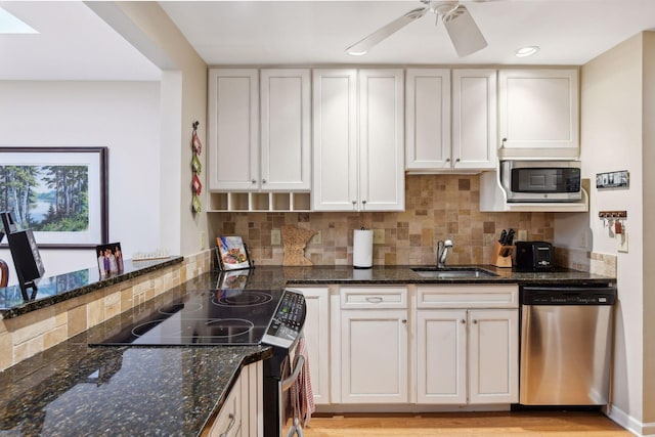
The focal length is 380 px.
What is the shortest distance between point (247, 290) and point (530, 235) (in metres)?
2.24

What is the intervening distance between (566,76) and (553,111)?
26 centimetres

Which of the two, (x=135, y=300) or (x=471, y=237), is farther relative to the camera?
(x=471, y=237)

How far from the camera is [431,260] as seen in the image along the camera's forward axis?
296cm

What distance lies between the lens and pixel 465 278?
7.73 ft

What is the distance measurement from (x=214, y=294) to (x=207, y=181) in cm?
98

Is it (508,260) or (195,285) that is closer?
(195,285)

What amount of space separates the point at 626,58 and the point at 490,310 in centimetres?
171

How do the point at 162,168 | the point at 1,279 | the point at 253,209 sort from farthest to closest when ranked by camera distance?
the point at 253,209 → the point at 162,168 → the point at 1,279

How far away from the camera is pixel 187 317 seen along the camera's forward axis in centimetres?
149

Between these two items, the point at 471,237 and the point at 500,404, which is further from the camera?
the point at 471,237

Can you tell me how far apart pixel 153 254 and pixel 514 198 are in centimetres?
230

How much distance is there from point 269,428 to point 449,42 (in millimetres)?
2263

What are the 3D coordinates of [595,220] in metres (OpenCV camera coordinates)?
(1.78, 0.01, 2.51)

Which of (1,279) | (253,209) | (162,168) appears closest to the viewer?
(1,279)

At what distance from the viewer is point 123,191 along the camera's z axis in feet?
10.00

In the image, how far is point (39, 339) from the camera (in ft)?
3.65

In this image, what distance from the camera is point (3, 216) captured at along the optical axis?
1111 millimetres

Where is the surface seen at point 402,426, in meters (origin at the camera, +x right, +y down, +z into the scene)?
(0.46, 1.27, 2.32)

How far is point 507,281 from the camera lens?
7.68 feet

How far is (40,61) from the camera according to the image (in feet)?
8.88

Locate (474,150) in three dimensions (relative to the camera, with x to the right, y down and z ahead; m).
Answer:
(1.02, -0.47, 2.63)

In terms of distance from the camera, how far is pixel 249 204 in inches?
106
